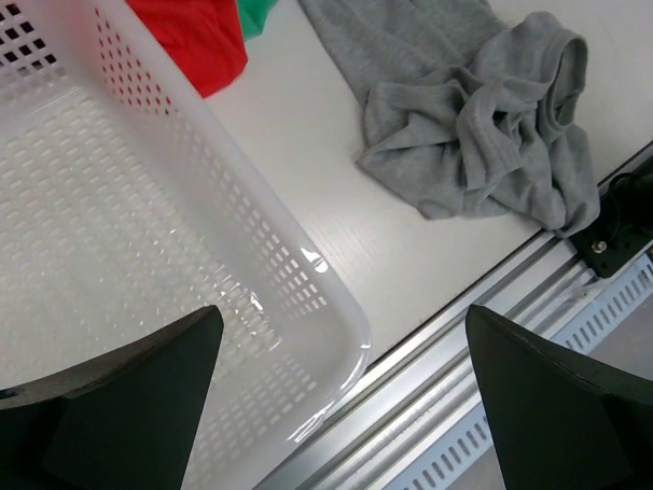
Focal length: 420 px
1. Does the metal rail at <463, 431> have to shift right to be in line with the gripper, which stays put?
no
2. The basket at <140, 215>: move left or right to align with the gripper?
right
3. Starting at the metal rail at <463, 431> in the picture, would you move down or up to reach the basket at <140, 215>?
up
